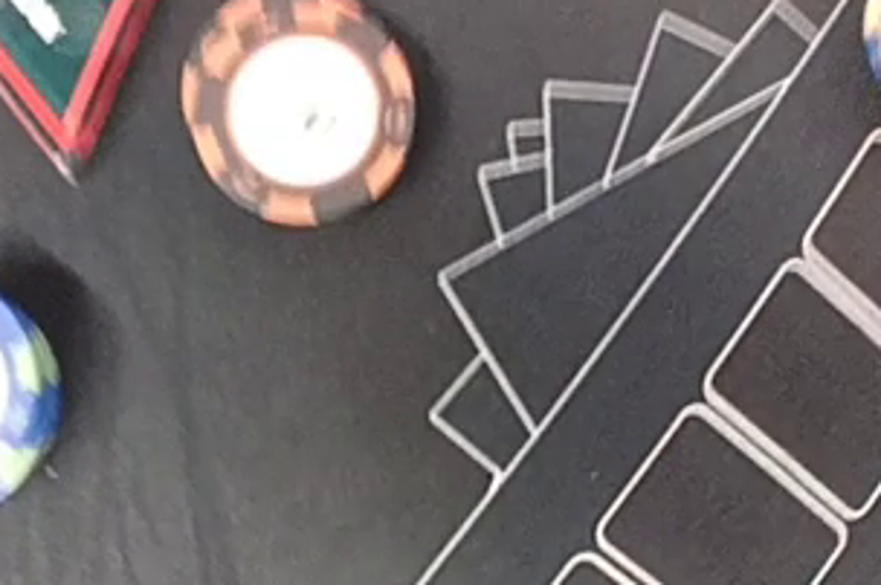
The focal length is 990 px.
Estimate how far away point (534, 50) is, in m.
0.180
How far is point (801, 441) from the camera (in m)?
0.184
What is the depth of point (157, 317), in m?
0.184
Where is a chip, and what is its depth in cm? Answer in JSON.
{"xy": [297, 76], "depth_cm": 17.1}
